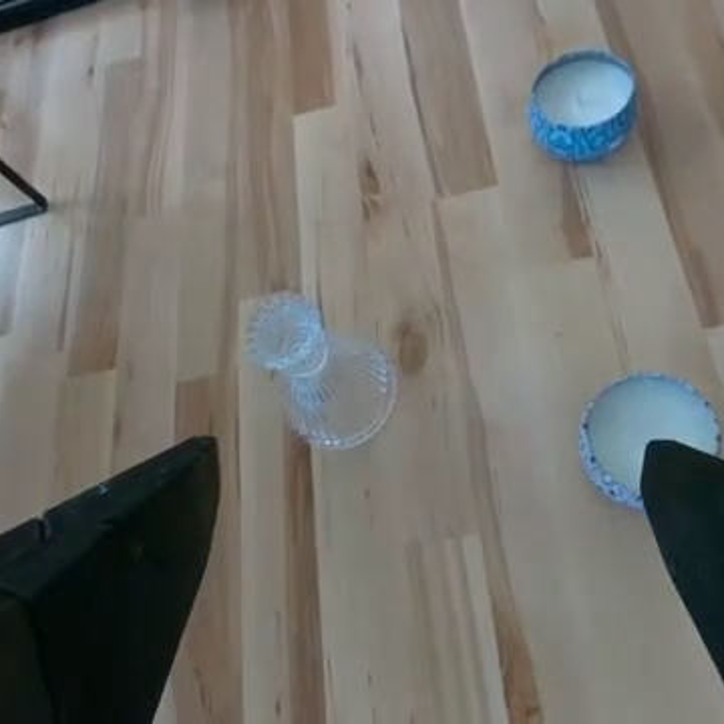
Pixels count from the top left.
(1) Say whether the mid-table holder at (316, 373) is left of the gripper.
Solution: yes
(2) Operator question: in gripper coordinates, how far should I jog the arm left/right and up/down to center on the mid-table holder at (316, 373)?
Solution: 40 millimeters to the left, then 58 millimeters down
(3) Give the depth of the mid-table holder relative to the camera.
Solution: about 326 millimeters
